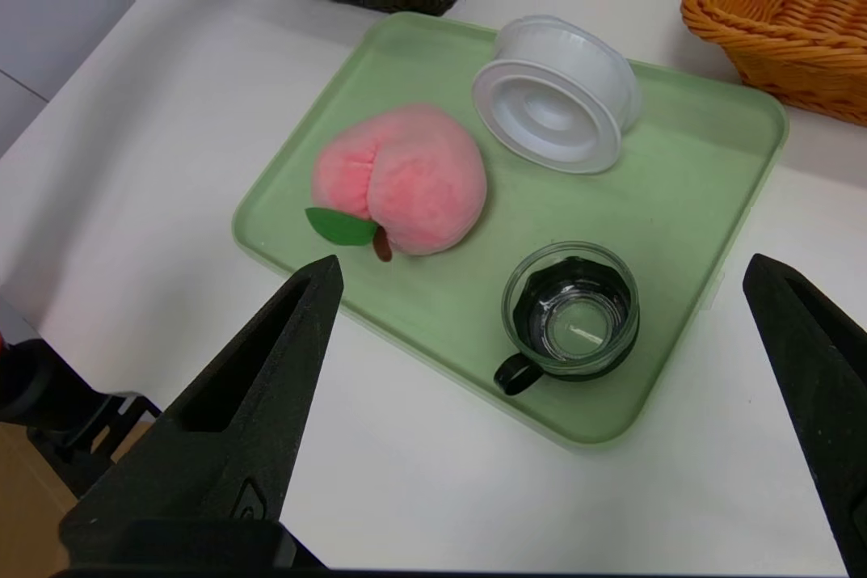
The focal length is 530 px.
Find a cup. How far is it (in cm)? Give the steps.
Position in the image: (569, 293)
Edge pixels: (547, 246), (575, 381)
Apparent span = sqrt((575 - 547)^2 + (381 - 246)^2) = 138 px
True span: about 8.0 cm
Depth = focal length * true span / apparent span = 530 * 8.0 / 138 = 30.7 cm
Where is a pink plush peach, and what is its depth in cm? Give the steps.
Position in the image: (397, 170)
Edge pixels: (315, 164), (486, 189)
Apparent span = sqrt((486 - 315)^2 + (189 - 164)^2) = 173 px
True span: about 11.2 cm
Depth = focal length * true span / apparent span = 530 * 11.2 / 173 = 34.3 cm
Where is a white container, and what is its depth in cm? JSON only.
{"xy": [554, 91], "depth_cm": 31.3}
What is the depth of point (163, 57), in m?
0.615
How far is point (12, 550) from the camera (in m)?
1.389
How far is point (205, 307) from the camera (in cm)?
44.3
